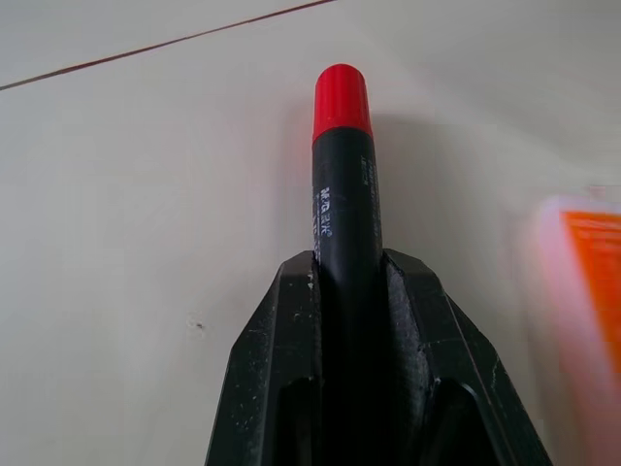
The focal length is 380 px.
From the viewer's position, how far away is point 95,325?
98 mm

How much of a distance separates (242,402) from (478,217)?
3.72 inches

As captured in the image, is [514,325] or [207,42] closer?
[514,325]

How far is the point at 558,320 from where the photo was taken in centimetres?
10.4

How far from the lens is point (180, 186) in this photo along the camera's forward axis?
0.120m

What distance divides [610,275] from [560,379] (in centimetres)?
3.7

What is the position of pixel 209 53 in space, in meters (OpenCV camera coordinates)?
(-0.041, -0.074, 0.155)

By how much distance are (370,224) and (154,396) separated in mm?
65

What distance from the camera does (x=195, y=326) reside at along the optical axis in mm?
99

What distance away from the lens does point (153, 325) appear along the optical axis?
0.098 metres

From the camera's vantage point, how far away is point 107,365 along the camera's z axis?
93 mm

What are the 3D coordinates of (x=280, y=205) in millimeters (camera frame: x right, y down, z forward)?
(-9, -9, 118)

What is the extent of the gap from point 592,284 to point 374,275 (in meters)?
0.072

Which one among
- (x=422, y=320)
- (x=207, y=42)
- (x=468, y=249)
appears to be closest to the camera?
(x=422, y=320)

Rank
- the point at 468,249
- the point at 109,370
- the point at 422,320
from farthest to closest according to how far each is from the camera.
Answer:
the point at 468,249 > the point at 109,370 > the point at 422,320

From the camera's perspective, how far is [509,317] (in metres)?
0.104

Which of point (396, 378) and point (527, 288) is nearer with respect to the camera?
point (396, 378)

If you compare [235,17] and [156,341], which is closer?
[156,341]

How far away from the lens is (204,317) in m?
0.100

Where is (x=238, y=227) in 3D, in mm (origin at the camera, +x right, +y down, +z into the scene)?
(-21, -2, 113)

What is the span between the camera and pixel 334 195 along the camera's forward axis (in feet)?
0.310

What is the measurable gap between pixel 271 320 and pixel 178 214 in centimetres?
6.1

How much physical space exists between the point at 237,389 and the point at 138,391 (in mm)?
46
